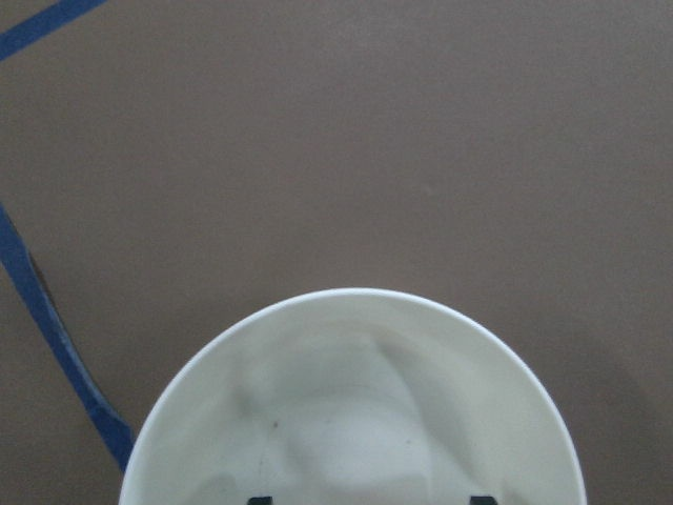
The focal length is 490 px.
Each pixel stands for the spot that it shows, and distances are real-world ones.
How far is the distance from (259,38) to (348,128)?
51 mm

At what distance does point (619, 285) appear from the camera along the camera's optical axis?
7.25 inches

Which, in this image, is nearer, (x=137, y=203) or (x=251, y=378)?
(x=251, y=378)

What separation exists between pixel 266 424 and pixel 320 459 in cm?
2.2

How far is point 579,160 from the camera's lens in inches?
7.48

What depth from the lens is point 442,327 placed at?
0.511ft

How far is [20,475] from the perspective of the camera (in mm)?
168

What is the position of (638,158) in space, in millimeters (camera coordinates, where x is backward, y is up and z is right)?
(-191, 38, 118)

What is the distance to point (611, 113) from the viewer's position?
19.3 cm

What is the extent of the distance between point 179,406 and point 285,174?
0.09 meters

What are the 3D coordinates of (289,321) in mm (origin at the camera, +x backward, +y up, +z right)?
(-157, -21, -15)

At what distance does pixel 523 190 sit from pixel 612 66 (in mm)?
65

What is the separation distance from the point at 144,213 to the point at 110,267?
2.3cm

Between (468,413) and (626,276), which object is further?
(626,276)

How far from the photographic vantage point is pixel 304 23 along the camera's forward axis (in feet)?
0.64

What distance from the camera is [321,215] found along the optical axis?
7.25 inches

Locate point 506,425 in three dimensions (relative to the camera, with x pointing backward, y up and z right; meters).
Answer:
(-0.155, -0.054, 0.054)

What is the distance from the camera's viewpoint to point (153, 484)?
5.41 inches

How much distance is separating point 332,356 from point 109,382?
0.264 feet

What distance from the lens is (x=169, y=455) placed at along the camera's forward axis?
0.467 ft

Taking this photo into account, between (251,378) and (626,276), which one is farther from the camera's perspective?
(626,276)
